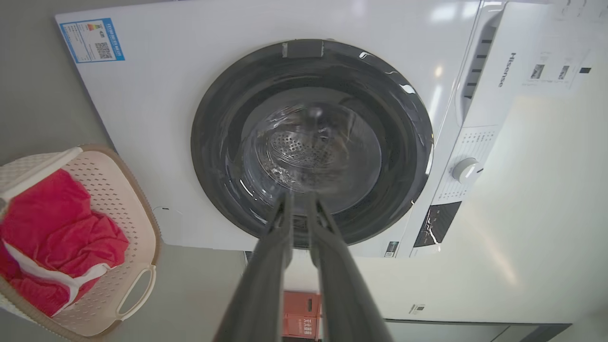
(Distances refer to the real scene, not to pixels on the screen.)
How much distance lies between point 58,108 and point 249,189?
39.7cm

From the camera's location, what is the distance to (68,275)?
35.0 cm

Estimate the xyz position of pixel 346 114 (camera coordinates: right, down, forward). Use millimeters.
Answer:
(87, -97, 459)

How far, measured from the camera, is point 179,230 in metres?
0.650

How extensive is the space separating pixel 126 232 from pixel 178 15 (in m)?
0.443

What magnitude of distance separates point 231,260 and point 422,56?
4.136ft

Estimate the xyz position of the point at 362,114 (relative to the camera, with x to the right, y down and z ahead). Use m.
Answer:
(0.114, -0.094, 0.442)

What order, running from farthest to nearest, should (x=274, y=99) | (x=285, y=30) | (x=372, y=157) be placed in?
(x=372, y=157), (x=274, y=99), (x=285, y=30)

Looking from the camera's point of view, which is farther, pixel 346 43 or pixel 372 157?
pixel 372 157

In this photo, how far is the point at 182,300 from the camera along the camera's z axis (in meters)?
0.811

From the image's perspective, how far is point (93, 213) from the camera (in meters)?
0.452

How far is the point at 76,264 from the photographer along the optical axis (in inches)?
14.74

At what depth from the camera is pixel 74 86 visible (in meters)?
0.443

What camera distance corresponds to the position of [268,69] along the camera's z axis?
0.388 m

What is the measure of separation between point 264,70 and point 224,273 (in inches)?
44.10

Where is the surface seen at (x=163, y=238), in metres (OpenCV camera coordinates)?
(-0.412, 0.223, 0.675)

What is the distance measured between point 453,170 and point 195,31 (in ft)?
1.924

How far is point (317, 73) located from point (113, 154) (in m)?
0.376

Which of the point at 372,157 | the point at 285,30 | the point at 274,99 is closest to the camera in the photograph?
the point at 285,30

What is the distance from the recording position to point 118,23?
0.378 m

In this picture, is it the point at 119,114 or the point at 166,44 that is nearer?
the point at 166,44

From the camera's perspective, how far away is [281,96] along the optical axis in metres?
0.431
